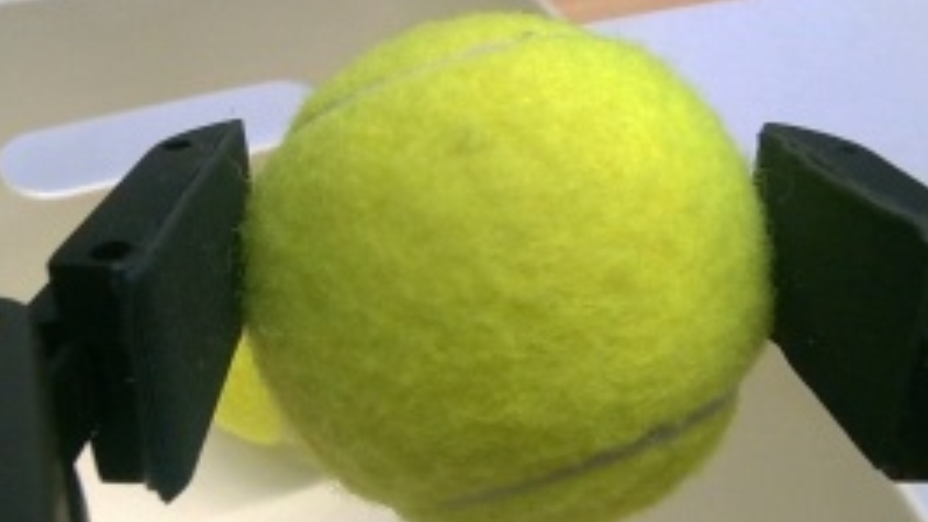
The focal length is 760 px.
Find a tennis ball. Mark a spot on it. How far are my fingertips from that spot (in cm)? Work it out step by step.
Where the fingertips would meet: pixel (484, 208), depth ≈ 10.8 cm
Tennis ball: pixel (506, 232), depth ≈ 8.6 cm
Forward = object depth − fingertip depth = 8.6 − 10.8 = -2.2 cm
Right of the fingertips ≈ 0.1 cm
Down from the fingertips ≈ 0.4 cm
Distance = √(forward² + right² + down²) = √((-2.2)² + 0.1² + 0.4²) = 2.2 cm
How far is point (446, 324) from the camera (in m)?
0.09
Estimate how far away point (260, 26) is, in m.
0.19
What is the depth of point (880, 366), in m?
0.08
